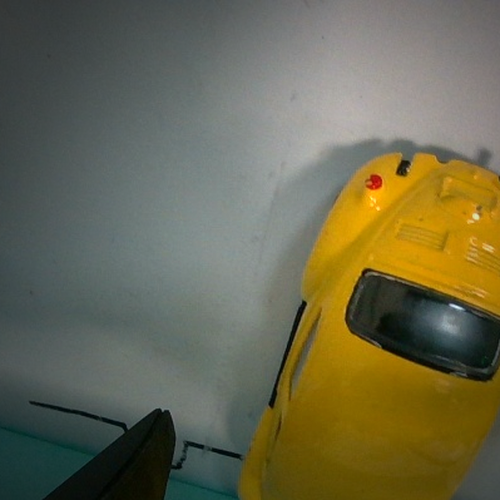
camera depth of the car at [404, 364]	8.4 centimetres
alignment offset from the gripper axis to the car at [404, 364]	0.5 centimetres right / 1.9 centimetres up
